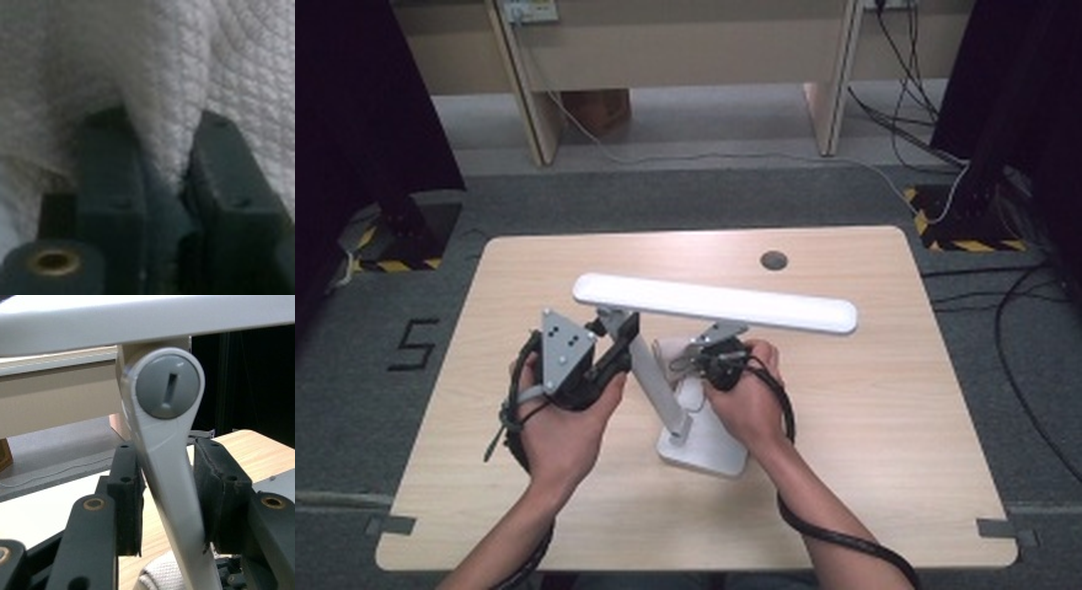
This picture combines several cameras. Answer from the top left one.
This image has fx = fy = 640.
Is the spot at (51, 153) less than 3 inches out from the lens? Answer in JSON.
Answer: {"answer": false}
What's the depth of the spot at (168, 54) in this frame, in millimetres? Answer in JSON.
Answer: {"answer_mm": 88}
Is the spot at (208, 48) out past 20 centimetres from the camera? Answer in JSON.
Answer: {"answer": false}
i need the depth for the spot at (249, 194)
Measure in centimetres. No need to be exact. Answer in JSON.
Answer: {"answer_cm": 8}
